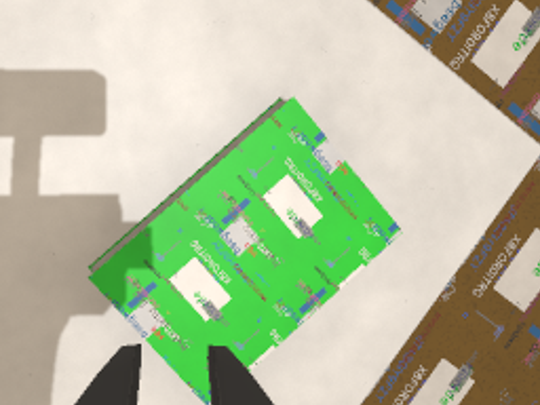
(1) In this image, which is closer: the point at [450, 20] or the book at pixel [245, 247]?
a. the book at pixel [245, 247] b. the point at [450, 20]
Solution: a.
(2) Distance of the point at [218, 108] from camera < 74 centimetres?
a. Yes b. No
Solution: a.
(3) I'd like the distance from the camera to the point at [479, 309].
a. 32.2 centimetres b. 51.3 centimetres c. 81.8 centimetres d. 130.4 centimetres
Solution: d.
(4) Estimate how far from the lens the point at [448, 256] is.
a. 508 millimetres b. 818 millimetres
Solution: a.
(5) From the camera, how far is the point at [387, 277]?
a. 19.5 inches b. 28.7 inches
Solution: a.
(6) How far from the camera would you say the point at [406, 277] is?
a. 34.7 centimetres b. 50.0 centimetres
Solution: b.
